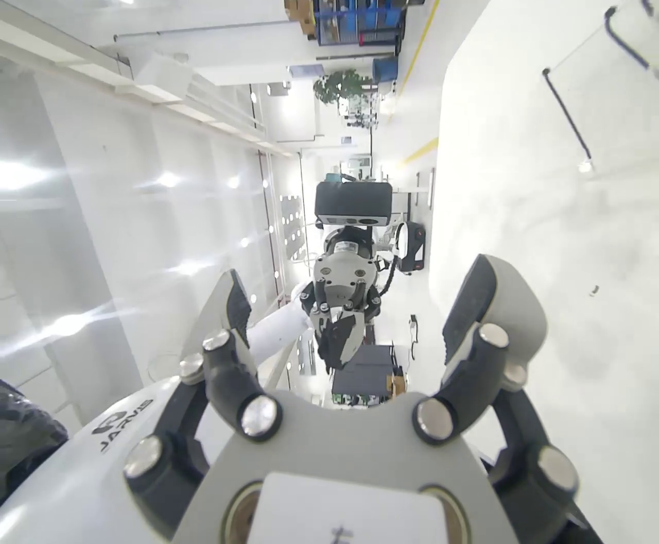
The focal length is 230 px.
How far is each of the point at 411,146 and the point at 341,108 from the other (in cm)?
327.9

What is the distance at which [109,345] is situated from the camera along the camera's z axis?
3642mm

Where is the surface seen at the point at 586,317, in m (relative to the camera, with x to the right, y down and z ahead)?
(0.213, 0.056, 0.205)

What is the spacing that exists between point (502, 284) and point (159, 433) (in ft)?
0.392

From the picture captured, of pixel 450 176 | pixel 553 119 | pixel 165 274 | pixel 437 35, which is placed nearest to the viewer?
pixel 553 119

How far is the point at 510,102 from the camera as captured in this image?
0.316 meters

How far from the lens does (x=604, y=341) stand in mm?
190

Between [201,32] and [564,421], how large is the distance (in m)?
6.323

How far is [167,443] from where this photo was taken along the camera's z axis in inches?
2.48

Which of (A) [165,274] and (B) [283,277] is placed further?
(B) [283,277]

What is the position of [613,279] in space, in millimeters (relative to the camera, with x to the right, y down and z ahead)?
(213, 21, 185)

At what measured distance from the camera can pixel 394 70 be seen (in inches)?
175.98

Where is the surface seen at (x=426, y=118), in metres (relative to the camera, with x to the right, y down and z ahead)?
(1.005, -1.777, 2.992)

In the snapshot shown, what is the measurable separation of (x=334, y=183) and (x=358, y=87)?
6017mm

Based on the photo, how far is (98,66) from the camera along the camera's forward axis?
11.533 ft

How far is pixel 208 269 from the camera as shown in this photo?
17.325 ft

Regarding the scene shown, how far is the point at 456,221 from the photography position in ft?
1.610

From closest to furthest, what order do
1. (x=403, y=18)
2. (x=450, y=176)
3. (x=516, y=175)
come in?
(x=516, y=175) < (x=450, y=176) < (x=403, y=18)

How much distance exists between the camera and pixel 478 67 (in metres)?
0.404

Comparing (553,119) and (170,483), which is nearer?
(170,483)

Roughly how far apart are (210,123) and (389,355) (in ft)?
21.253

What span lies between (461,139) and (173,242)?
553.5 centimetres

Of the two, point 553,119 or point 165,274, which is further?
point 165,274
